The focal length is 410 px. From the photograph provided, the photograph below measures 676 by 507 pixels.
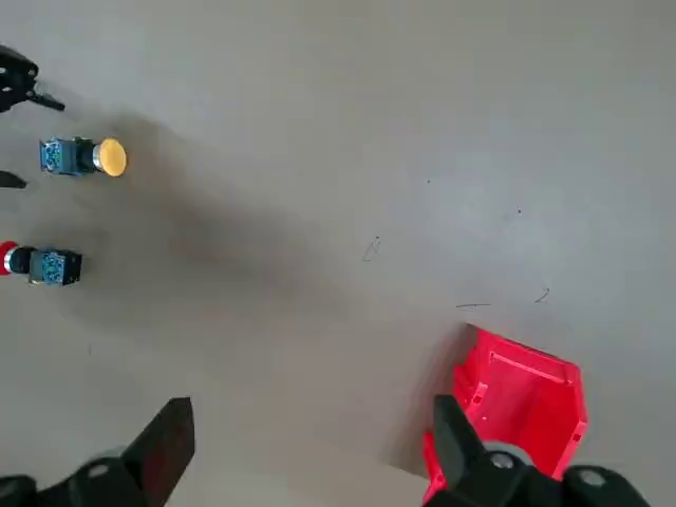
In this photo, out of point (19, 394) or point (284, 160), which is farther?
point (19, 394)

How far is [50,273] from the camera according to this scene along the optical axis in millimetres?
445

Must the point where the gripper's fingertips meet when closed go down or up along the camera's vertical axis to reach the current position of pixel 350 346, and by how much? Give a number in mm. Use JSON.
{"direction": "down", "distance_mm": 50}

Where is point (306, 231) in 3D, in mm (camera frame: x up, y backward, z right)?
(26, -453, -36)

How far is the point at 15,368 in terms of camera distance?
1.612 ft

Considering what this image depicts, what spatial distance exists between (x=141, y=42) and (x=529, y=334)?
0.533 meters

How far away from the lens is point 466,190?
1.440ft

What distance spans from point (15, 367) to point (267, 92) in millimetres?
445

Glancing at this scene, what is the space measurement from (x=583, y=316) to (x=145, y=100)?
0.538 meters

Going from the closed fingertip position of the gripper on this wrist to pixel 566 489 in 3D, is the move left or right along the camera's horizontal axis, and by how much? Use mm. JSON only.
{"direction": "right", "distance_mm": 60}

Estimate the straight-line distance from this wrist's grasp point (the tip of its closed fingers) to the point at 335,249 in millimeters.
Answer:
305

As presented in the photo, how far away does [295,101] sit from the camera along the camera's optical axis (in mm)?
439

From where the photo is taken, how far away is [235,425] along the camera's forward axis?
0.484m

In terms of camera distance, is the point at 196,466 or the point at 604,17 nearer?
the point at 604,17

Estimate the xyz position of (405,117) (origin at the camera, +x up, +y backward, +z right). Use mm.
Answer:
(146, -434, 70)

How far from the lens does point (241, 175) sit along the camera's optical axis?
45.0 centimetres

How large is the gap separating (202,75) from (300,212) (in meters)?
0.182

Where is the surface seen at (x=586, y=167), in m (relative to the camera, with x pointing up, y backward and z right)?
(0.093, -0.430, 0.262)

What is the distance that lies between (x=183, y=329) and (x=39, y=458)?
0.833ft

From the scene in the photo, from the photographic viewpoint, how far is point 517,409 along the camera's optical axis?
459mm

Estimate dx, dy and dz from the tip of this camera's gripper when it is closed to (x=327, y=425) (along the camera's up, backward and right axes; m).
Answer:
(-0.144, -0.322, -0.005)

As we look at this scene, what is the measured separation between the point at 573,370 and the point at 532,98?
28.6 cm

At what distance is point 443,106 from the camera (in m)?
0.431

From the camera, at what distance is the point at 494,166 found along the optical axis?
0.435 metres
